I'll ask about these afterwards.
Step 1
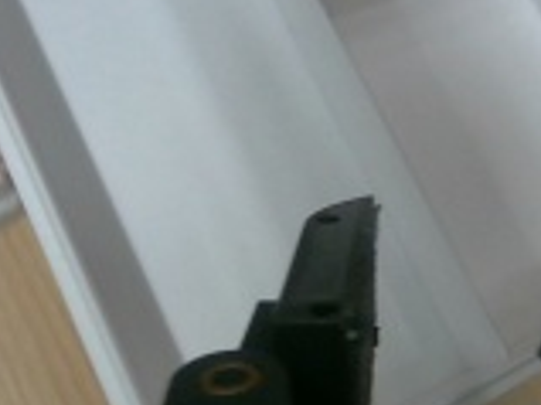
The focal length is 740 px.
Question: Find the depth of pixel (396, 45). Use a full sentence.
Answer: Pixel (396, 45) appears at a camera distance of 21.7 centimeters.

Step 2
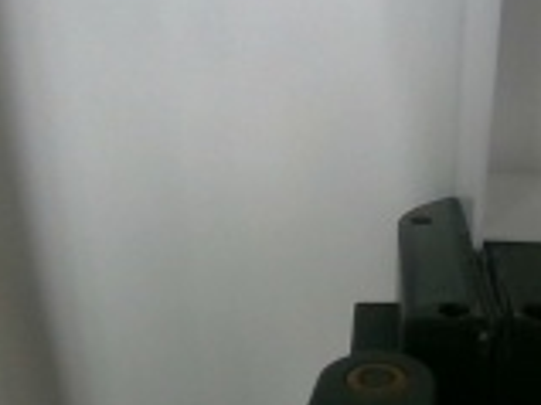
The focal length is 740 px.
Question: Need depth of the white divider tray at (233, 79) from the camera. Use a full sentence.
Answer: The range from the camera to the white divider tray at (233, 79) is 11.4 centimeters.

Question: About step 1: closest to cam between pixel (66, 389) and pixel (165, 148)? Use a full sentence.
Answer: Checking pixel (66, 389) against pixel (165, 148), the one with less depth is pixel (165, 148).

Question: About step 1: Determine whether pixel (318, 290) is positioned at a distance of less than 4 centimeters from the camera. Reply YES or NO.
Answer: NO

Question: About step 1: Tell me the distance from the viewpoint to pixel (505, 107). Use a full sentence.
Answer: From where the picture was taken, pixel (505, 107) is about 21.1 centimeters away.

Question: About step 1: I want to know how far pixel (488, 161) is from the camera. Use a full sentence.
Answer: Pixel (488, 161) appears at a camera distance of 20.7 centimeters.

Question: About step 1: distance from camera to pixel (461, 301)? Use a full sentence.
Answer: The z-distance from the camera to pixel (461, 301) is 17.2 centimeters.

